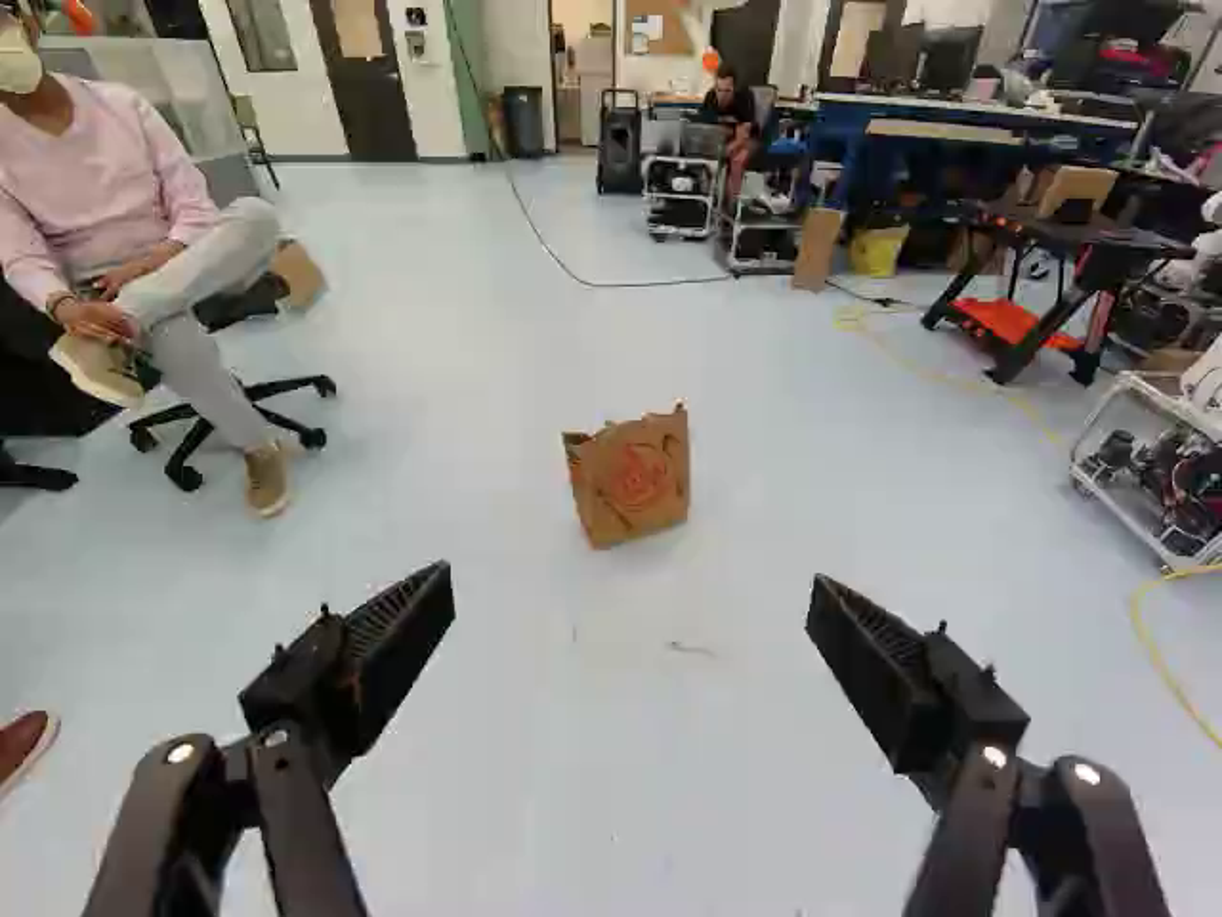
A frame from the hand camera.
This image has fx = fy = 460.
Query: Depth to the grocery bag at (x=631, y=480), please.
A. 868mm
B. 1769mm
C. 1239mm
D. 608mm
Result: C.
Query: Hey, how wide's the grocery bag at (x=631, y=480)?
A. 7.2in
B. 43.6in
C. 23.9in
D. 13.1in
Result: D.
